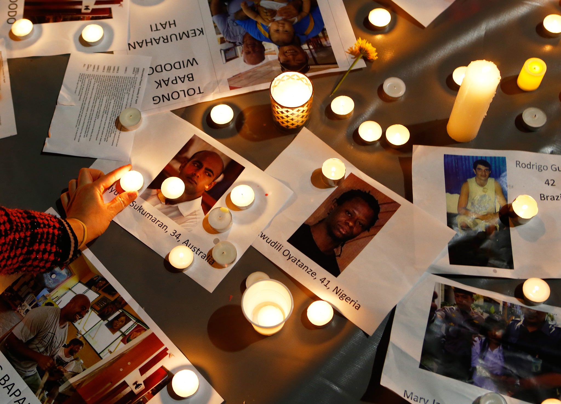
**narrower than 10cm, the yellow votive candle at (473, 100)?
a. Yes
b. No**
a

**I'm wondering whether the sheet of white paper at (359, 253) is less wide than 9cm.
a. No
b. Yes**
a

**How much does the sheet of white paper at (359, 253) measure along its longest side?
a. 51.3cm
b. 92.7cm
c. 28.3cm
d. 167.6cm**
c

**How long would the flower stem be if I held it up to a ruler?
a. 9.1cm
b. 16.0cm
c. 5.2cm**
a

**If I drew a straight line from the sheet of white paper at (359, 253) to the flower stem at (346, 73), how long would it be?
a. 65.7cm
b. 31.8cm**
b

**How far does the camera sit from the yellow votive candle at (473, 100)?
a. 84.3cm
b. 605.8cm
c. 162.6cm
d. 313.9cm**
a

